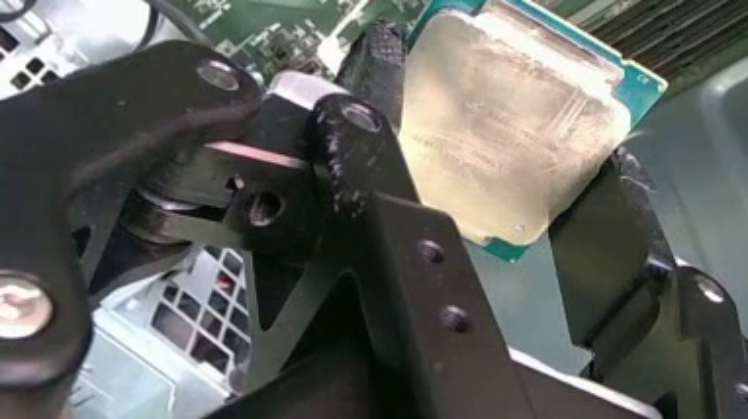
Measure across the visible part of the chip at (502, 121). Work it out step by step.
True size ~ 4.1 cm
Edge pixels: (406, 63), (594, 176)
Size in the image = sqrt((594 - 406)**2 + (176 - 63)**2) = 219 px
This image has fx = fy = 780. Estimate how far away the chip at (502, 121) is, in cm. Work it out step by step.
Distance from the camera = focal length * true size / size in the image = 780 * 4.1 / 219 = 14.6 cm
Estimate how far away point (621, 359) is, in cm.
11.8
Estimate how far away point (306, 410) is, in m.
0.070
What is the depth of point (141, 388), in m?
0.322
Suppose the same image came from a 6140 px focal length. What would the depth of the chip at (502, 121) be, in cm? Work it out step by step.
Distance from the camera = focal length * true size / size in the image = 6140 * 4.1 / 219 = 114.9 cm
